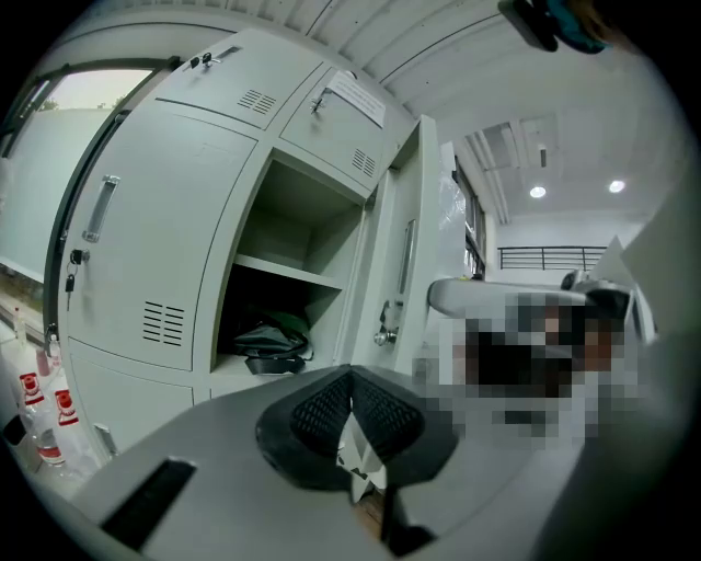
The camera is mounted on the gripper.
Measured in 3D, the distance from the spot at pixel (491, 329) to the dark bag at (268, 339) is 0.38 m.
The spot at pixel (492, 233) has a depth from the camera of 4.02 m.
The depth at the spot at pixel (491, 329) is 0.08 m.
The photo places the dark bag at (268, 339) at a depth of 0.34 m.
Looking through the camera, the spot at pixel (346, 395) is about 0.10 m away.
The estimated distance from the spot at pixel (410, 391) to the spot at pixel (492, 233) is 6.05 m.
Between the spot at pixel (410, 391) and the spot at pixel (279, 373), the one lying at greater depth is the spot at pixel (279, 373).
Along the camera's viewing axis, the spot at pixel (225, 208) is 0.21 m out.
